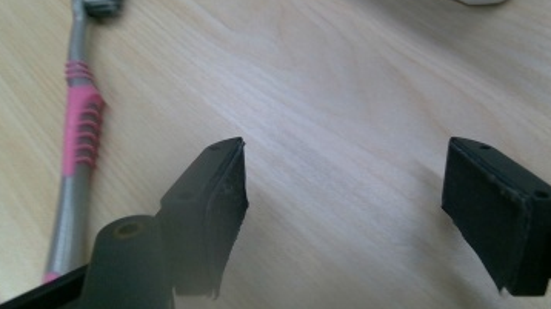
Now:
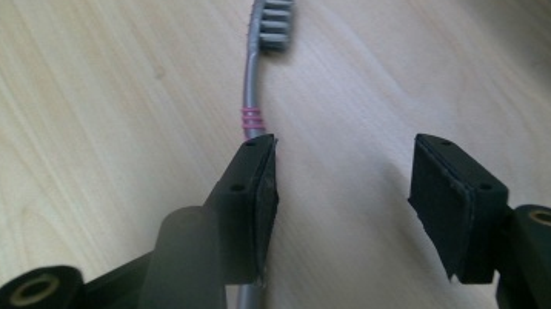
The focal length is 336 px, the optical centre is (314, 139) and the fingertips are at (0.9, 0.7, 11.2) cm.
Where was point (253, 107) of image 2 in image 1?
[76, 61]
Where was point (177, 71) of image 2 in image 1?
[10, 52]
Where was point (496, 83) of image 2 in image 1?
[311, 8]
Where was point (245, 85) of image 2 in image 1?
[70, 44]
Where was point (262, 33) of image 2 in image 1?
out of view
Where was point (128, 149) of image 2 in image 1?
out of view
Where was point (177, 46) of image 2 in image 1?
[10, 31]
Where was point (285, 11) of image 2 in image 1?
out of view
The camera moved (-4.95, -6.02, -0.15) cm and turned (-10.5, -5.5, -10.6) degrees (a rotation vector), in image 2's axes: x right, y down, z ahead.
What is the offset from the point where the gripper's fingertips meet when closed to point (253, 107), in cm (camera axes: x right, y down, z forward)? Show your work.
Same point in image 1: (76, 61)
Lens distortion: small
Without the rotation = (76, 61) rotated by (10.5, 5.5, 10.6) degrees = (130, -42)
Disparity in y = -42 - 107 = -149 px
Pixels from centre = -42 - 139 = -181 px
Depth = (focal length * move down - pixels from centre * move ahead) / disparity = (336 * (-6.02) - (-181) * (-0.15)) / (-149) = (-2022.72 - 27.15) / (-149) = -2049.87 / (-149) = 13.8 cm
Right of the camera = (x - centre x) * depth / focal length = (253 - 314) * 13.8 / 336 = -2.5 cm
Down from the camera = (y - centre y) * depth / focal length = (107 - 139) * 13.8 / 336 = -1.3 cm
From the fingertips = (right, down, depth) - fingertips = (-2.5, -1.3, 13.8) - (0.9, 0.7, 11.2) = (-3.4, -2.0, 2.6) cm
Between the fingers? no
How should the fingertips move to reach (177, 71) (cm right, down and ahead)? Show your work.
Same point in image 1: (10, 52)
Lens distortion: small
Without the rotation = (10, 52) rotated by (10.5, 5.5, 10.6) degrees = (69, -61)
Disparity in y = -61 - 71 = -132 px
Pixels from centre = -61 - 139 = -200 px
Depth = (focal length * move down - pixels from centre * move ahead) / disparity = (336 * (-6.02) - (-200) * (-0.15)) / (-132) = (-2022.72 - 30) / (-132) = -2052.72 / (-132) = 15.6 cm
Right of the camera = (x - centre x) * depth / focal length = (177 - 314) * 15.6 / 336 = -6.4 cm
Down from the camera = (y - centre y) * depth / focal length = (71 - 139) * 15.6 / 336 = -3.2 cm
From the fingertips = (right, down, depth) - fingertips = (-6.4, -3.2, 15.6) - (0.9, 0.7, 11.2) = (-7.3, -3.9, 4.4) cm
Between the fingers? no
